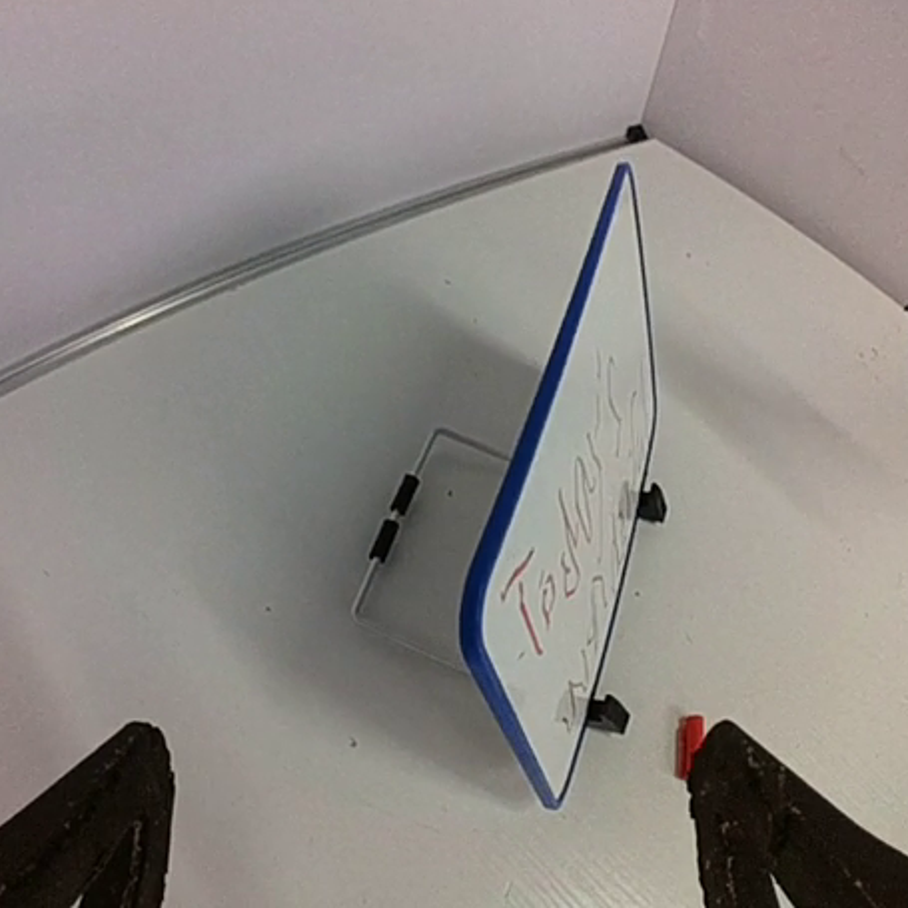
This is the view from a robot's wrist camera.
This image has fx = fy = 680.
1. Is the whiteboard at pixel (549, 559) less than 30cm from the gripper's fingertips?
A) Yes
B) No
A) Yes
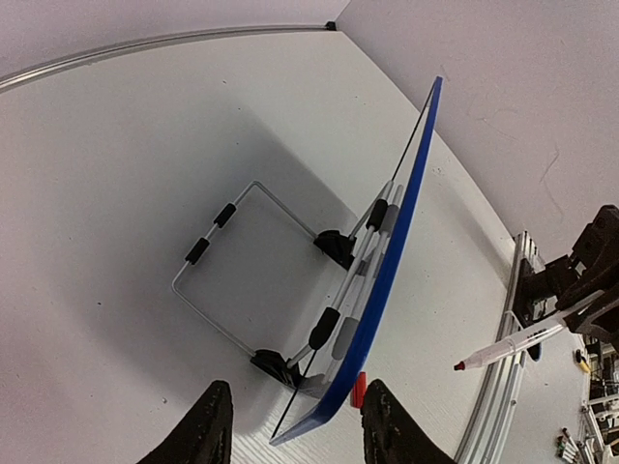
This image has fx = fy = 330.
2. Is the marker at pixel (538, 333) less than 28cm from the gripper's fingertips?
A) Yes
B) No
A) Yes
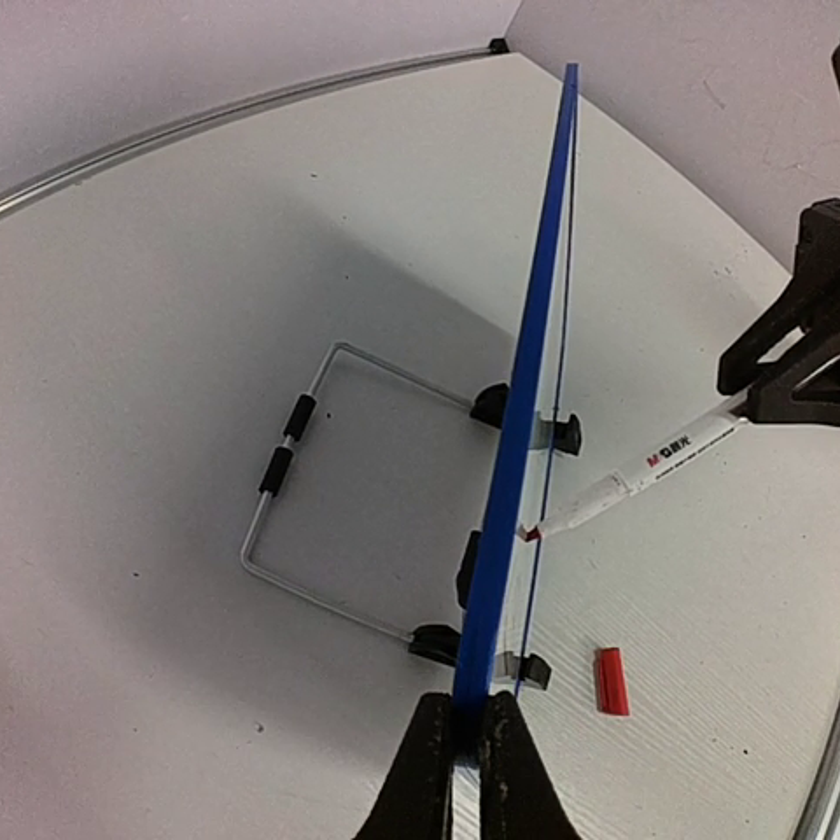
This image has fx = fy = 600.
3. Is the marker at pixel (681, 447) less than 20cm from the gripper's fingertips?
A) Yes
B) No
A) Yes
